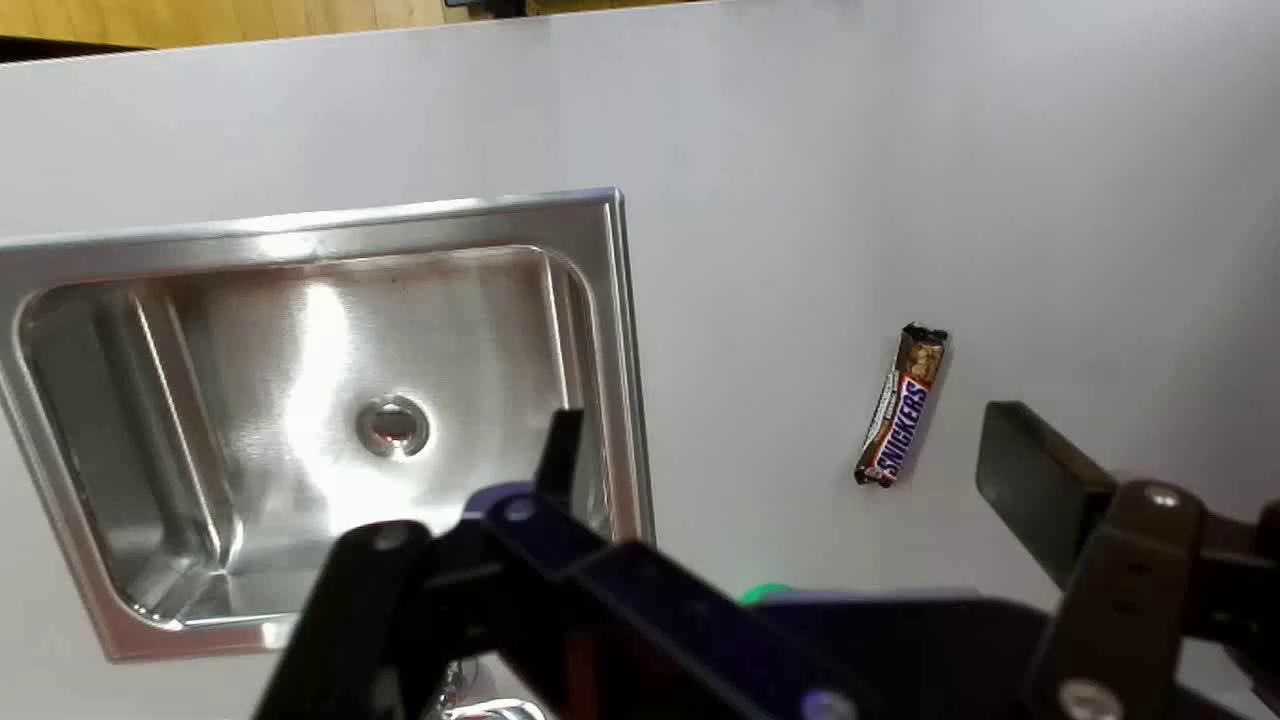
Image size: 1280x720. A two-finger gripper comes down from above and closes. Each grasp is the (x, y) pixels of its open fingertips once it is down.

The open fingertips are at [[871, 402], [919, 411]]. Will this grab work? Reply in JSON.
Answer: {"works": true}

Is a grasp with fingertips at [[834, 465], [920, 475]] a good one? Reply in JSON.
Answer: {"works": false, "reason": "off_balance"}

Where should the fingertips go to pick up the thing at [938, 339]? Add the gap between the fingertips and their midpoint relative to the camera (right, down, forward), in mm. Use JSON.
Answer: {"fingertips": [[859, 400], [930, 416]], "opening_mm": 56, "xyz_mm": [188, 43, 552]}

